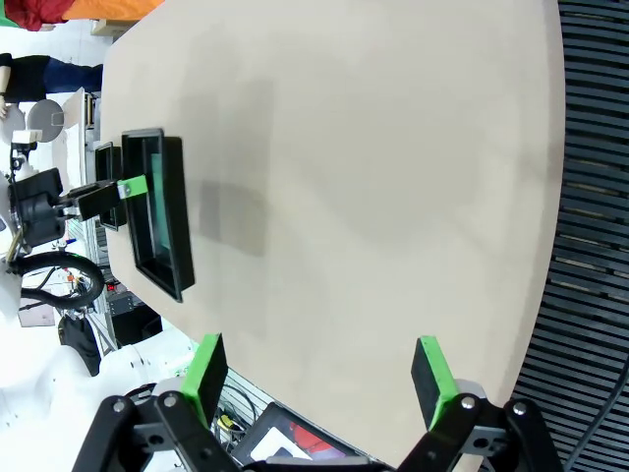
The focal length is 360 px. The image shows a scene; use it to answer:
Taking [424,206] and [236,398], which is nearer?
[424,206]

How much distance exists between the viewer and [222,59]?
388mm

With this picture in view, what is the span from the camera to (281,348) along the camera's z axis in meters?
0.415

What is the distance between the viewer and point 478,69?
0.211m

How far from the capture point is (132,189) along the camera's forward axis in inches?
15.51

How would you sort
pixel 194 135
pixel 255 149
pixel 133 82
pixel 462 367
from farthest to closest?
pixel 133 82
pixel 194 135
pixel 255 149
pixel 462 367

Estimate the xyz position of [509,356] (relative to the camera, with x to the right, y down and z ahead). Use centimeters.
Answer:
(15.3, 8.7, 23.6)

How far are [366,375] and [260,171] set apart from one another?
242 mm

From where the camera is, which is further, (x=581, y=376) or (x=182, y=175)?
(x=182, y=175)

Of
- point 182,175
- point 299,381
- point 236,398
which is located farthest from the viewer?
point 236,398

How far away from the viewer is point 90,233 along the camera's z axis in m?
1.576

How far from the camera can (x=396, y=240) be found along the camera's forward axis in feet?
0.941

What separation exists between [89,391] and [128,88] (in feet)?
2.126

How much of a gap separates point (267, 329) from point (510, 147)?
0.336 meters

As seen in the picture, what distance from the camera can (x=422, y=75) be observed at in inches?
9.48

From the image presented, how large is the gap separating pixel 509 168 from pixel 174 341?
2.852 ft

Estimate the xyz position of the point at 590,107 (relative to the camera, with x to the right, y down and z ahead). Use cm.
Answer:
(16.7, -8.3, 15.2)

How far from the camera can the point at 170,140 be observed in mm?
317

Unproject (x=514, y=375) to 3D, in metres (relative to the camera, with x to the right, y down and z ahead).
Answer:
(0.159, 0.103, 0.234)

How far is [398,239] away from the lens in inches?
11.21

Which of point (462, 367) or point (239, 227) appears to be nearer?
point (462, 367)

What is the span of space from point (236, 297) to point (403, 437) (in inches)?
10.69

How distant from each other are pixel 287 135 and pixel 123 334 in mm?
2623
